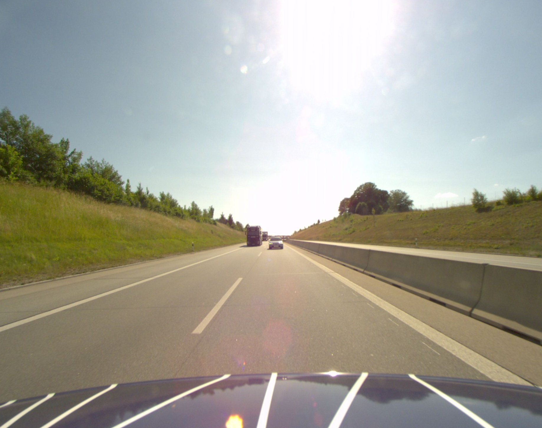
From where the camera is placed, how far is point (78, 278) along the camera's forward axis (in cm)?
1225

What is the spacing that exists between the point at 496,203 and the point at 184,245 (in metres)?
41.2

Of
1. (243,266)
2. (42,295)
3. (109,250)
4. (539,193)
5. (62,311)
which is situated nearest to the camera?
(62,311)

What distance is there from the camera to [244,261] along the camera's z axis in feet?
60.4

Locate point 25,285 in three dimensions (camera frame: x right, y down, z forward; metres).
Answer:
(-9.26, 2.74, 10.00)

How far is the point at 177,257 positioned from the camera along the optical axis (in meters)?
24.2

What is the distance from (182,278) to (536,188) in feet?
129

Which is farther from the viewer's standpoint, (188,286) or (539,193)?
(539,193)

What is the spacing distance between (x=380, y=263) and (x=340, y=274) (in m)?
2.16

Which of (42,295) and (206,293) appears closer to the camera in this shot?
(206,293)

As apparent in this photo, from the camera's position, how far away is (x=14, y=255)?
12443 millimetres

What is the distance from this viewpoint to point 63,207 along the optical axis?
2071 cm

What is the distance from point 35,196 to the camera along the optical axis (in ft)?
67.5

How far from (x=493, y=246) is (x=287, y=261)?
1936cm

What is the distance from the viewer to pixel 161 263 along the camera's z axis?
18959 millimetres

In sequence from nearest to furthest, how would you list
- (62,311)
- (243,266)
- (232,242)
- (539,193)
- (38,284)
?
(62,311) → (38,284) → (243,266) → (539,193) → (232,242)

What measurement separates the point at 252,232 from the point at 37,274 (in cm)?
3923

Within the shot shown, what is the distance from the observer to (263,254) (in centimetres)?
2499

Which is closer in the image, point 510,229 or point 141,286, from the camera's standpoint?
point 141,286

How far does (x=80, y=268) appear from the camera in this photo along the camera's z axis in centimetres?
1409

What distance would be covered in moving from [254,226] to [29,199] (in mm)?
33997

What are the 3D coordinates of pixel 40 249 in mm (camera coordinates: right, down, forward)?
(-12308, 1929, 14316)

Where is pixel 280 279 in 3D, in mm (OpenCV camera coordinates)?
(376, 2559, 10157)
